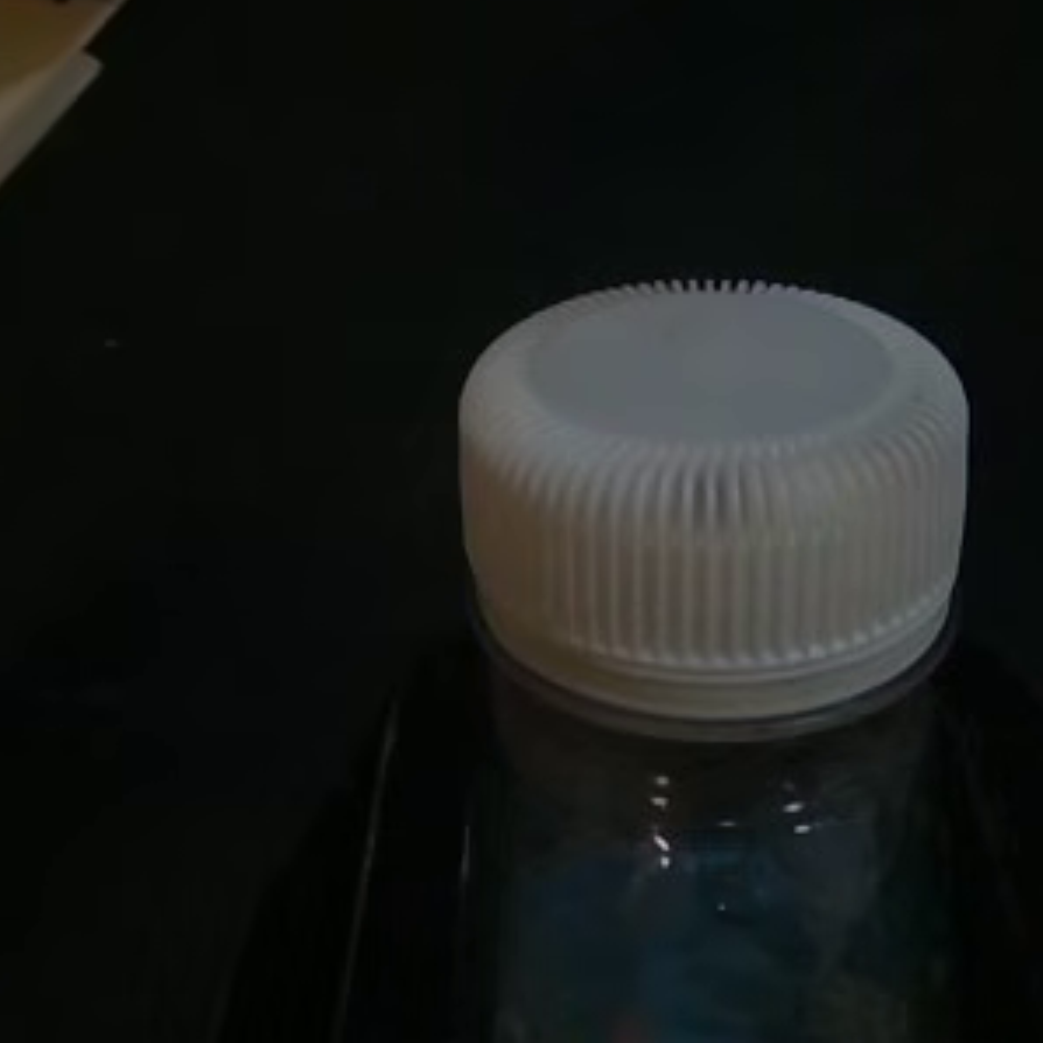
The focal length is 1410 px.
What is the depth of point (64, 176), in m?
0.594
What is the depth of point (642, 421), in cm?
7.2
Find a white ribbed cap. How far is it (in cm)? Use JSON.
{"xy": [712, 495], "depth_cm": 6.8}
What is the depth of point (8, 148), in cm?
59.7
